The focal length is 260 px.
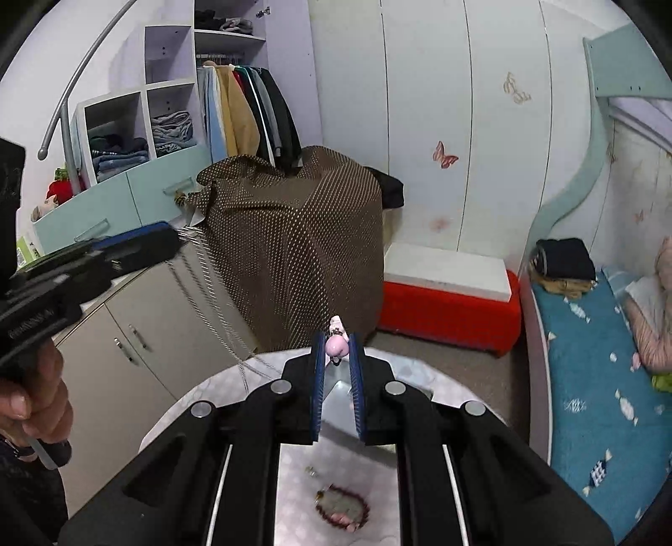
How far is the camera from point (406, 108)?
998 mm

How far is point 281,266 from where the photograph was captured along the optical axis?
73.9 centimetres

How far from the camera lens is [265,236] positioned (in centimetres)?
72.6

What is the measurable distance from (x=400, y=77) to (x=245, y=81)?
70.3cm

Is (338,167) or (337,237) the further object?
(338,167)

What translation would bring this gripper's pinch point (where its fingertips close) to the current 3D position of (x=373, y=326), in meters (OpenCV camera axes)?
(0.170, 0.207, 1.031)

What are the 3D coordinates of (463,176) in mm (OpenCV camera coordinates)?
(607, -460, 1066)

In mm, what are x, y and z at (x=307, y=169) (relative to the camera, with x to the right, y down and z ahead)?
(-130, -476, 1118)

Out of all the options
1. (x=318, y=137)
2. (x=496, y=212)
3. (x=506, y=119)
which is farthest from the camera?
(x=318, y=137)

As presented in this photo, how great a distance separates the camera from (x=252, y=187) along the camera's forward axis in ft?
2.764

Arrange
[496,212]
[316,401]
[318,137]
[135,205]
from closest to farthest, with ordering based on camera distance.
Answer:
[316,401], [135,205], [496,212], [318,137]

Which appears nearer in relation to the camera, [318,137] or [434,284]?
[434,284]

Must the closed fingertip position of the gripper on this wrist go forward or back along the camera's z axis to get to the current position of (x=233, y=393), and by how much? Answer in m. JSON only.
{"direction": "forward", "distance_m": 0.238}

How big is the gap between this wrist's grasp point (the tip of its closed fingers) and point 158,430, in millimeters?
400

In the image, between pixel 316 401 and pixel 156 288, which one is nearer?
pixel 316 401

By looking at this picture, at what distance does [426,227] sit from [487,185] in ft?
1.296

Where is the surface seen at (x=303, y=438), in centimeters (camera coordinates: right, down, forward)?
(-1.0, 5.0, 6.7)

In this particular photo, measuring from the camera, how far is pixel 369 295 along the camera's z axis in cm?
106.7

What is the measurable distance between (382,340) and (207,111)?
1353mm

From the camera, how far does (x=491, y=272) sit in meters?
1.083

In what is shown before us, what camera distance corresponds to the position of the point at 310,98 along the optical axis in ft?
3.572

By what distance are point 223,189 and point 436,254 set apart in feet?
3.402

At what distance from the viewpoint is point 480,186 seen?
1049 mm

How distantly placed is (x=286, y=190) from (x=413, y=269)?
2.263ft

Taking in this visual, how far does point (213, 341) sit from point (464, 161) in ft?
4.516

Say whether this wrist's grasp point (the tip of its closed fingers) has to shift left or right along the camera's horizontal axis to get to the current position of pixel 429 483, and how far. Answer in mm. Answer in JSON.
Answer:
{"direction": "right", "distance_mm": 21}

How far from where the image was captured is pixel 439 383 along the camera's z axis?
351 millimetres
